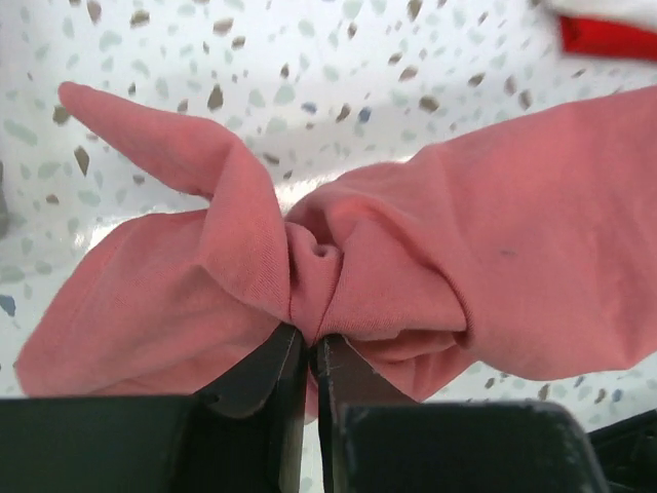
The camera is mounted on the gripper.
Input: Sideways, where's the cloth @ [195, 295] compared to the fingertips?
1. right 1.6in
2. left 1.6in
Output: 2. left 1.6in
